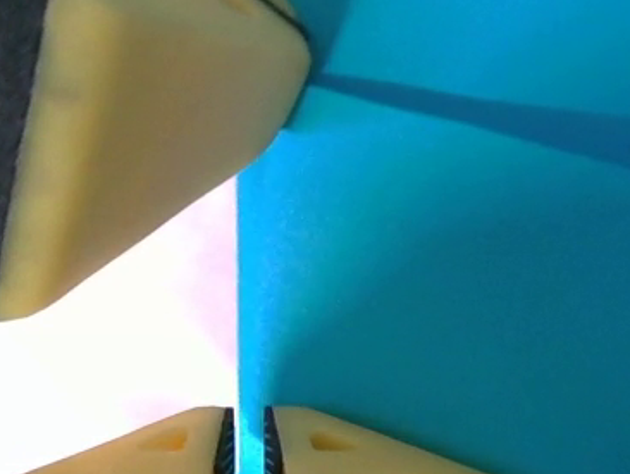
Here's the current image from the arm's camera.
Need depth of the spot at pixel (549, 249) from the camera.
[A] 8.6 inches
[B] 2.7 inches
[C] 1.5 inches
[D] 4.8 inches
[B] 2.7 inches
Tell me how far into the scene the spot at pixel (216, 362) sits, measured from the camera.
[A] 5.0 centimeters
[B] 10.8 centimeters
[B] 10.8 centimeters
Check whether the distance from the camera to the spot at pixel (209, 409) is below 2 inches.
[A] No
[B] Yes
[A] No
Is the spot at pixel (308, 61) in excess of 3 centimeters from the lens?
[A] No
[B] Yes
[B] Yes
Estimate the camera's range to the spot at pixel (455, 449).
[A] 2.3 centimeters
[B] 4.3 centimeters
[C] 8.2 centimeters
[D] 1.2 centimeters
[C] 8.2 centimeters
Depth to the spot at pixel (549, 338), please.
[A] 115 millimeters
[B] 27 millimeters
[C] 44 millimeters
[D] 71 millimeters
[D] 71 millimeters
